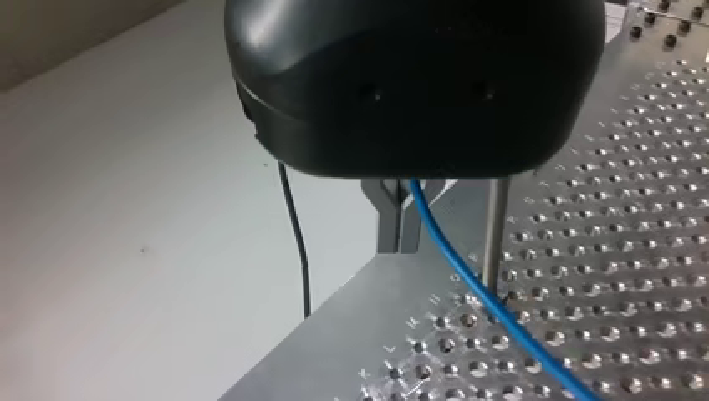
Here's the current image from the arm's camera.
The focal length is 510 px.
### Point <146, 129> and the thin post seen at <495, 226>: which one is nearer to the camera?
the thin post seen at <495, 226>

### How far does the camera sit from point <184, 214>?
5 feet

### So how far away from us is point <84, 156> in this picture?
5 feet

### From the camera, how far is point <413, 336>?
1 foot

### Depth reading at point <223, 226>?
4 feet

